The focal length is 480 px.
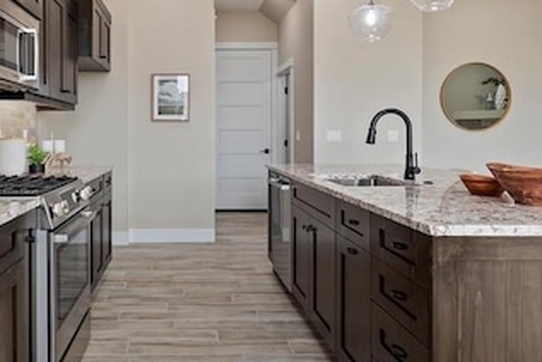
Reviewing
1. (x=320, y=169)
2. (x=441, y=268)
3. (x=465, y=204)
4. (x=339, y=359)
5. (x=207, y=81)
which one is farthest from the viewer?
(x=207, y=81)

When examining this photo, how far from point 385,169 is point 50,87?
2.60 m

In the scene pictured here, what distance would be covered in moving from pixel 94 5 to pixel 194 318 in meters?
2.90

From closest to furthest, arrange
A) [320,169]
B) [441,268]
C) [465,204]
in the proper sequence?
[441,268]
[465,204]
[320,169]

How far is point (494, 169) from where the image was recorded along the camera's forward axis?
81.4 inches

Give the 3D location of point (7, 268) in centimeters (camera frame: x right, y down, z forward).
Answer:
(-98, 33, 170)

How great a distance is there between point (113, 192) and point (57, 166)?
1.66 m

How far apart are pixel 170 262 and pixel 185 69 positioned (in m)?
2.13

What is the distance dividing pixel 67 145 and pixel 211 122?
1602 millimetres

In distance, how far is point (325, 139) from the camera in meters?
5.64

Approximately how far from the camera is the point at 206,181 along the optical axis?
18.0 ft

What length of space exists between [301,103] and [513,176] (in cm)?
436

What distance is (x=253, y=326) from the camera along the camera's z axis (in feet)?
10.6

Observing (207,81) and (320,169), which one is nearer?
(320,169)

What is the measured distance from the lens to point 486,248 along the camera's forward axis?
5.42 feet

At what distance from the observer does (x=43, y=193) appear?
80.1 inches

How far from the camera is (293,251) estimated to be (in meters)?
3.56

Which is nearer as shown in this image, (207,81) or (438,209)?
(438,209)

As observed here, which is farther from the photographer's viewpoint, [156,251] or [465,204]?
[156,251]

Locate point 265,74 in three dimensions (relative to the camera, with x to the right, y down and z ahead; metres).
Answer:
(-0.11, -1.67, 7.47)

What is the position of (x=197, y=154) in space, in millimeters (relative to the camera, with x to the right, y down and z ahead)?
(-857, -311, 5437)

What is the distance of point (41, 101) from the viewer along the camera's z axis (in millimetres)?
3296

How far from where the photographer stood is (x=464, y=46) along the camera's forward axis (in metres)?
6.56
